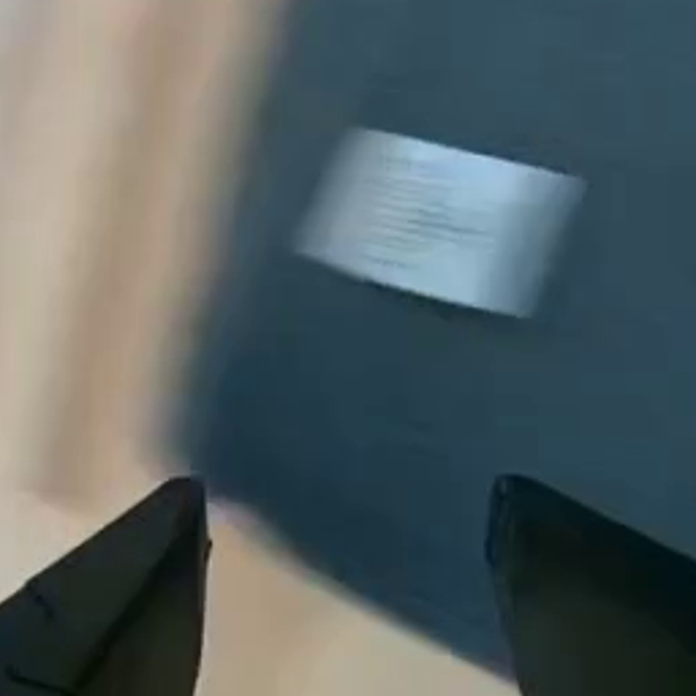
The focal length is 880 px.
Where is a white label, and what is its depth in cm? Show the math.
Position in the image: (436, 218)
Edges: (320, 188), (556, 252)
Apparent span = √((556 - 320)² + (252 - 188)²) = 245 px
Actual span ≈ 4.7 cm
Distance from the camera = focal length · actual span / apparent span = 880 · 4.7 / 245 = 16.9 cm
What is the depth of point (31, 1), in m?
0.211
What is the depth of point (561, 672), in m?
0.084
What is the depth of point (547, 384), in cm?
15.6
